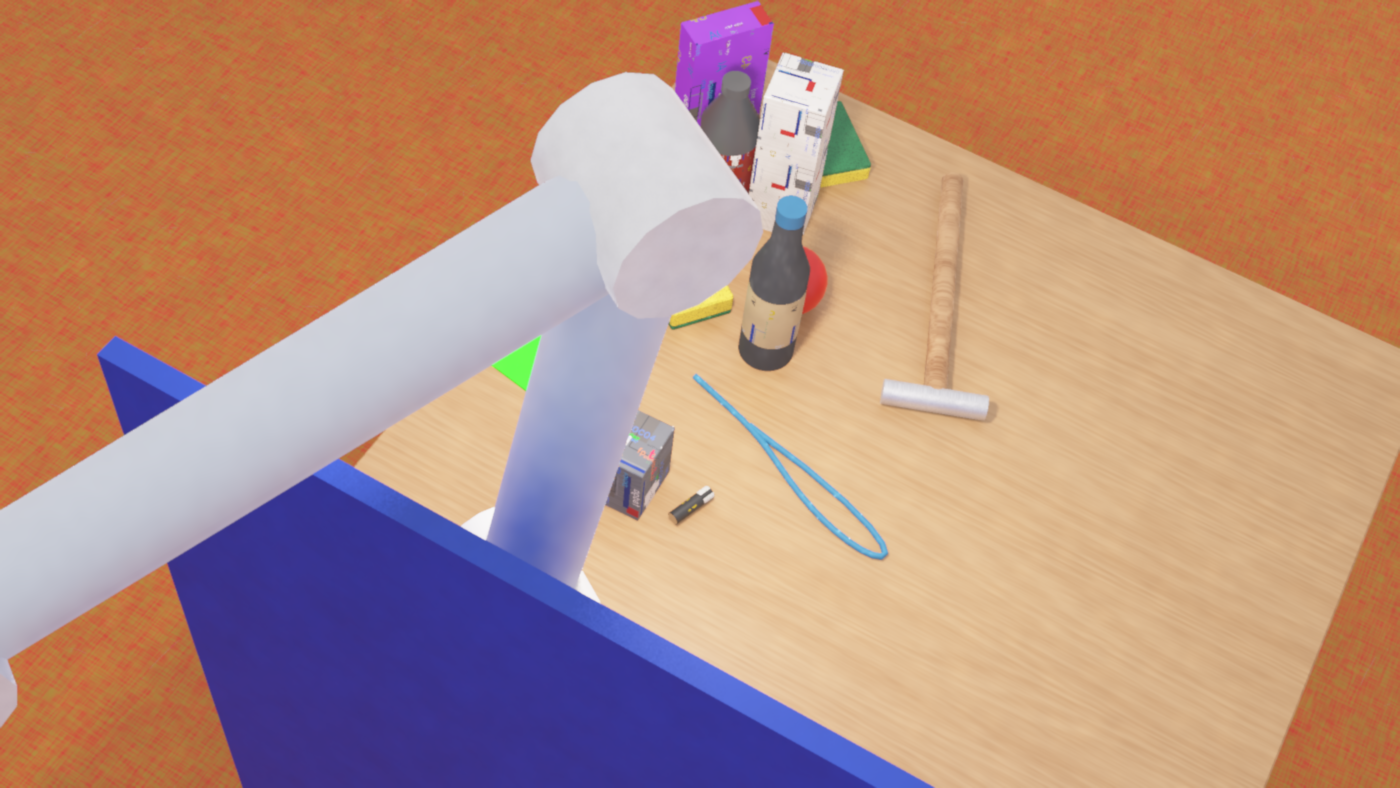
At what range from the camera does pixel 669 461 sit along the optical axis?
1776mm

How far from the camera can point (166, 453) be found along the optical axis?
43.73 inches

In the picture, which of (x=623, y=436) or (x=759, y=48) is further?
(x=759, y=48)

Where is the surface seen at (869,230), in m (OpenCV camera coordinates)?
(0.192, -0.185, 2.006)

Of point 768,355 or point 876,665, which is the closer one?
point 876,665

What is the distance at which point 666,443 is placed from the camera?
1.728m

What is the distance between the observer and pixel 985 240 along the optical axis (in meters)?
2.011

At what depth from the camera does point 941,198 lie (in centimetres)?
201.8

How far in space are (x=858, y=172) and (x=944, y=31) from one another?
127.2 centimetres

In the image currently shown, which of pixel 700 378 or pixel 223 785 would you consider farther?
pixel 223 785

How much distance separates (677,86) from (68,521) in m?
1.052

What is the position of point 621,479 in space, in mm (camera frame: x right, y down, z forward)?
(-76, 83, 1717)

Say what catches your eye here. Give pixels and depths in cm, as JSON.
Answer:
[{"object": "battery", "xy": [691, 505], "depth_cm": 176.2}]

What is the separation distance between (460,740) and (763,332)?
566mm

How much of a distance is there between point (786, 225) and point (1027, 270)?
15.75 inches

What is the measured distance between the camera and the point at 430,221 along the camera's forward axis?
2.860 meters

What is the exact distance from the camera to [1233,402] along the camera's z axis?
190.7 cm

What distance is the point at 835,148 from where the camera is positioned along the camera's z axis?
2039mm
